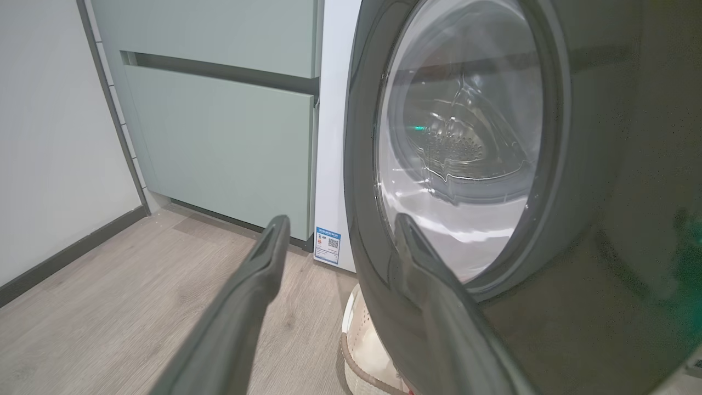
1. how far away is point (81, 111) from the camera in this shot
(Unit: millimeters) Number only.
657
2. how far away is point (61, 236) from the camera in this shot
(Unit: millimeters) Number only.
695
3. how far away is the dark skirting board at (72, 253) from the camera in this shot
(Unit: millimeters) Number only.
723
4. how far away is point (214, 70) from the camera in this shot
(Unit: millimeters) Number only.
575
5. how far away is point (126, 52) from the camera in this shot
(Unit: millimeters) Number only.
637
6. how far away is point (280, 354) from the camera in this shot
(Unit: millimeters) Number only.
572
